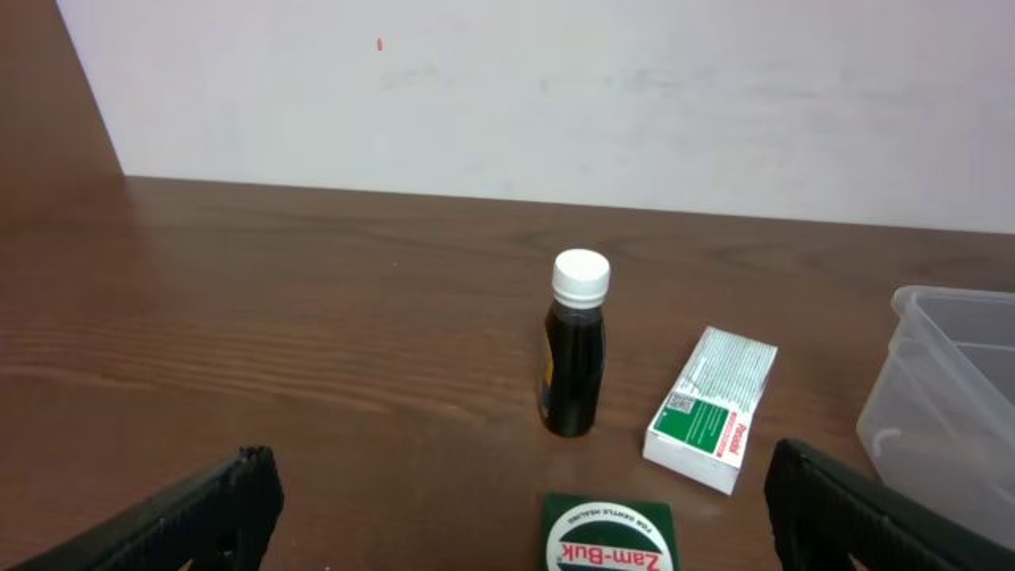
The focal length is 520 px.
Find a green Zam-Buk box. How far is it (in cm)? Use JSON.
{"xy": [605, 533], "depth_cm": 23.6}
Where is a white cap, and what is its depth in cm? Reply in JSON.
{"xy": [579, 267], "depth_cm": 26.7}
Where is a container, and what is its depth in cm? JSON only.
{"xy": [936, 427], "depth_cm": 25.2}
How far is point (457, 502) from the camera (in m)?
0.275
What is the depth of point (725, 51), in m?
0.509
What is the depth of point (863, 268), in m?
0.503
